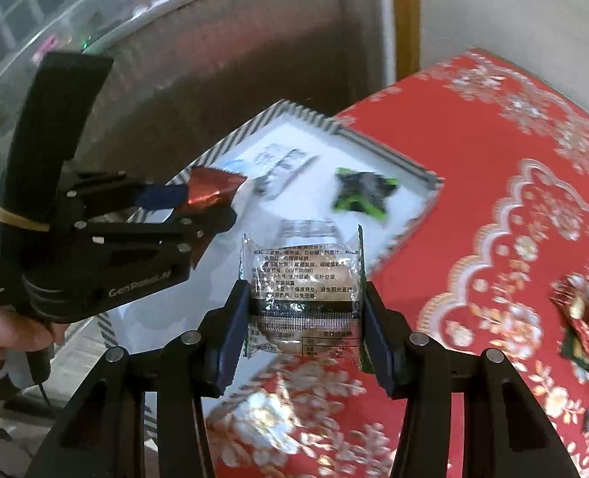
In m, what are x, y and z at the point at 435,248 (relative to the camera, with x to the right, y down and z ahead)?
(0.124, 0.010, 0.212)

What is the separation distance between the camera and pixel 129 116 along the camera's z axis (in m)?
0.329

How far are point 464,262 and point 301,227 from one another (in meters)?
0.146

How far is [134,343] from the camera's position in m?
0.225

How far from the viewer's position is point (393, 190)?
23.7 cm

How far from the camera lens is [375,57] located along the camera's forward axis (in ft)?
1.778

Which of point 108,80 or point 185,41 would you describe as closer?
point 108,80

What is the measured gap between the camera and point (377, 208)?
0.212 meters

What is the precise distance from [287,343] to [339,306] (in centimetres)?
2.7

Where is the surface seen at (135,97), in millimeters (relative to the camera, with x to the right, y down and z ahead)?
(-247, -213, 317)

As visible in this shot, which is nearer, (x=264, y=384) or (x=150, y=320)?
(x=264, y=384)

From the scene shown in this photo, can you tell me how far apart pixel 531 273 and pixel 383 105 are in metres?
0.279

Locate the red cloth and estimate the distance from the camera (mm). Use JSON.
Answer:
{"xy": [502, 158], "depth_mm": 238}

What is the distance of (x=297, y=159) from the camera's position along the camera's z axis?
271mm

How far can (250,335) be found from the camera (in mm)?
110

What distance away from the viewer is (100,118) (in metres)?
0.299

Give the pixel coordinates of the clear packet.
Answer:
(302, 284)

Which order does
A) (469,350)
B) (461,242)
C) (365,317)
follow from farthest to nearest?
(461,242) > (469,350) > (365,317)

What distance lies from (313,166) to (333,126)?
0.050m
